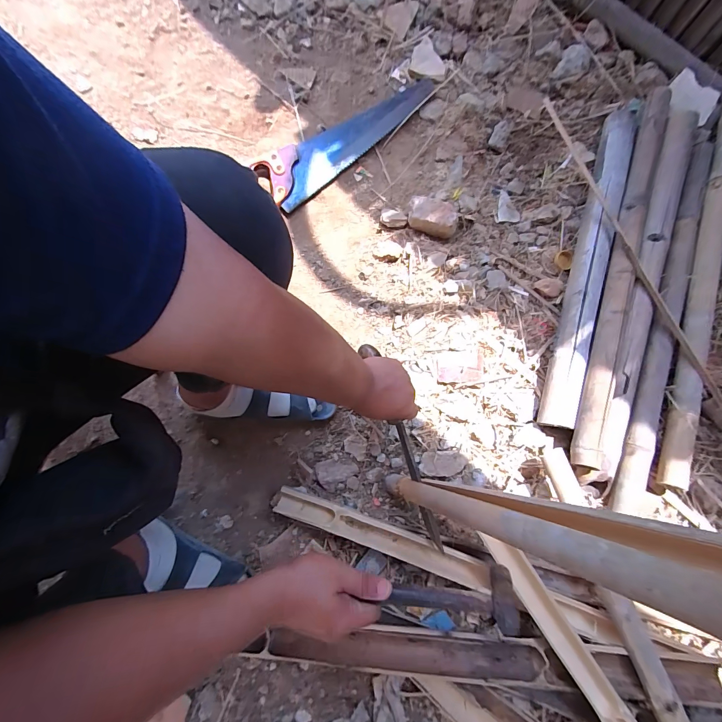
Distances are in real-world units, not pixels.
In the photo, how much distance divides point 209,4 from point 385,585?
4.325ft

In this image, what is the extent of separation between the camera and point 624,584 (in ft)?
0.639

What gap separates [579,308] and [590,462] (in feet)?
0.905

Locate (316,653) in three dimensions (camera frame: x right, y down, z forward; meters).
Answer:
(-0.065, 0.435, 0.507)

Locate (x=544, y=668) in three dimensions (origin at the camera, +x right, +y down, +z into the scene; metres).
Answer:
(0.265, 0.443, 0.484)

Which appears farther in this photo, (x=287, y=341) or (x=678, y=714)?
(x=678, y=714)

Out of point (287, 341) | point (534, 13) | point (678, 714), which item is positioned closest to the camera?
point (287, 341)

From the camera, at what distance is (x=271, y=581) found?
0.336m

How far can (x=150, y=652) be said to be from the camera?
0.264 m

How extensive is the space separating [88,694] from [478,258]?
2.594ft

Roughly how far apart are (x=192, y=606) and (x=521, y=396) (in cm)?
58.4

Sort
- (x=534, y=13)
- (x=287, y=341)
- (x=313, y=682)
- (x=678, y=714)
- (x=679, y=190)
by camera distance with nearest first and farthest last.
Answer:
(x=287, y=341) → (x=678, y=714) → (x=313, y=682) → (x=679, y=190) → (x=534, y=13)

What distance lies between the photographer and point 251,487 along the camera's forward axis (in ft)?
2.051

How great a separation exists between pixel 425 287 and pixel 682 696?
736 mm

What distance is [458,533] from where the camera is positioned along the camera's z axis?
1.888ft

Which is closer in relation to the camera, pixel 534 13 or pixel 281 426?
pixel 281 426

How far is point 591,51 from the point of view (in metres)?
0.847

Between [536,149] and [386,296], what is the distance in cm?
54.7

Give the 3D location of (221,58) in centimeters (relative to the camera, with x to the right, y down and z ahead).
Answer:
(-33.9, -73.9, 84.2)

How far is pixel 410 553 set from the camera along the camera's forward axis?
544mm

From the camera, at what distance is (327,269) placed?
71.9 centimetres

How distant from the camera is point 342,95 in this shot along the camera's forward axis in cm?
83.0

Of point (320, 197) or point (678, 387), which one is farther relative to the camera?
point (320, 197)
